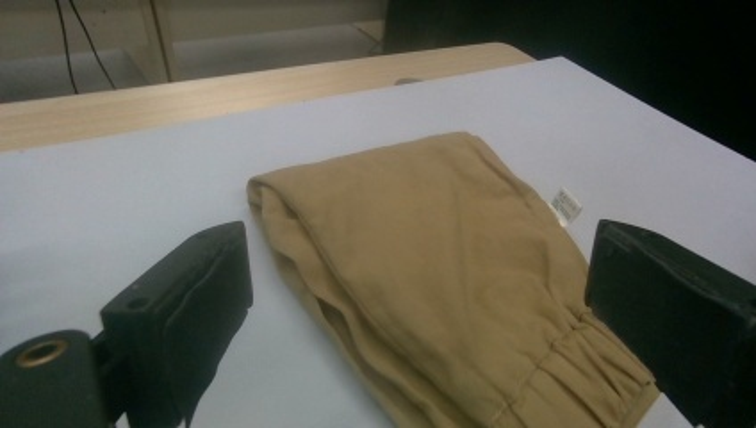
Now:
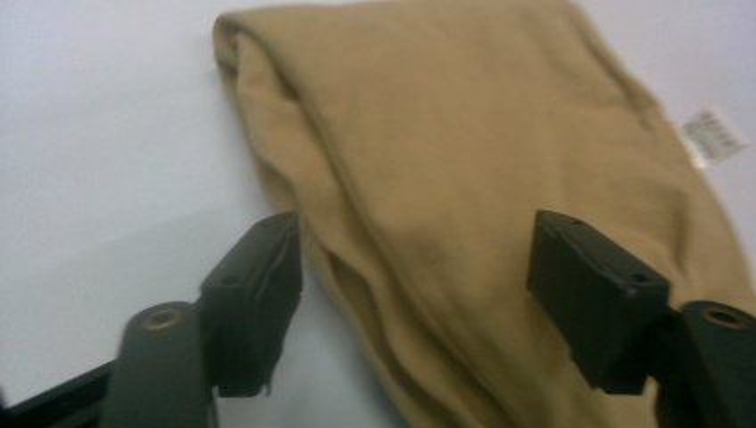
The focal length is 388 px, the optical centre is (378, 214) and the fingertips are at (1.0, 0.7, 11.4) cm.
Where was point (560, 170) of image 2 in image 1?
[469, 239]
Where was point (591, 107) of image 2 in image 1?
[491, 199]
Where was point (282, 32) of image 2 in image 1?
[285, 182]
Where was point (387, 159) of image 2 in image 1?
[349, 245]
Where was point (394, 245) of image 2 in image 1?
[354, 288]
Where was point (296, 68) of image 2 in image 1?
[294, 200]
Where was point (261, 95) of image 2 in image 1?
[275, 217]
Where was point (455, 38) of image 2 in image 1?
[392, 171]
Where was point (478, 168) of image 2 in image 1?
[406, 245]
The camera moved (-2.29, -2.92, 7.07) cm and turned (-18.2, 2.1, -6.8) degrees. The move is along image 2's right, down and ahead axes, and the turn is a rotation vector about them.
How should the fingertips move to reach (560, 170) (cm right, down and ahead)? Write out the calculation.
In image 1: (469, 239)
Lens distortion: small
Corrected for the turn = (469, 239) rotated by (18.2, -2.1, 6.8) degrees = (460, 124)
Shift in x = 460 - 560 = -100 px
Pixels from centre = 460 - 378 = 82 px
Depth = (focal length * move right - pixels from centre * move ahead) / shift = (388 * (-2.29) - 82 * 7.07) / (-100) = (-888.52 - 579.74) / (-100) = -1468.26 / (-100) = 14.7 cm
Right of the camera = (x - centre x) * depth / focal length = (560 - 378) * 14.7 / 388 = 6.9 cm
Down from the camera = (y - centre y) * depth / focal length = (170 - 214) * 14.7 / 388 = -1.7 cm
From the fingertips = (right, down, depth) - fingertips = (6.9, -1.7, 14.7) - (1.0, 0.7, 11.4) = (5.9, -2.4, 3.3) cm
Is that point where the fingertips would close? no
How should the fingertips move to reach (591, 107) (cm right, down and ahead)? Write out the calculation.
In image 1: (491, 199)
Lens distortion: small
Corrected for the turn = (491, 199) rotated by (18.2, -2.1, 6.8) degrees = (491, 85)
Shift in x = 491 - 591 = -100 px
Pixels from centre = 491 - 378 = 113 px
Depth = (focal length * move right - pixels from centre * move ahead) / shift = (388 * (-2.29) - 113 * 7.07) / (-100) = (-888.52 - 798.91) / (-100) = -1687.43 / (-100) = 16.9 cm
Right of the camera = (x - centre x) * depth / focal length = (591 - 378) * 16.9 / 388 = 9.3 cm
Down from the camera = (y - centre y) * depth / focal length = (107 - 214) * 16.9 / 388 = -4.7 cm
From the fingertips = (right, down, depth) - fingertips = (9.3, -4.7, 16.9) - (1.0, 0.7, 11.4) = (8.3, -5.4, 5.5) cm
Is that point where the fingertips would close? no
